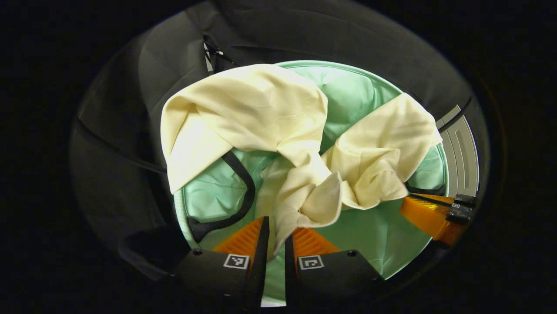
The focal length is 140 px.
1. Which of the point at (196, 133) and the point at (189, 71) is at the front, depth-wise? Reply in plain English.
The nearer one is the point at (196, 133).
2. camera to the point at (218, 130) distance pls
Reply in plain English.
The depth is 12.4 cm.
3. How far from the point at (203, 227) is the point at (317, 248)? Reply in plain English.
9.9 cm or so.
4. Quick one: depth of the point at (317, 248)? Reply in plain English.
About 7.7 cm.
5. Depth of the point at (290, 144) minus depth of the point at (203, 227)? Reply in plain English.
The gap is 6.4 cm.
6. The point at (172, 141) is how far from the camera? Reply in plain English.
9.5 cm or so.
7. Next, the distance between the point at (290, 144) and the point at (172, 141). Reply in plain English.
Approximately 12.9 cm.
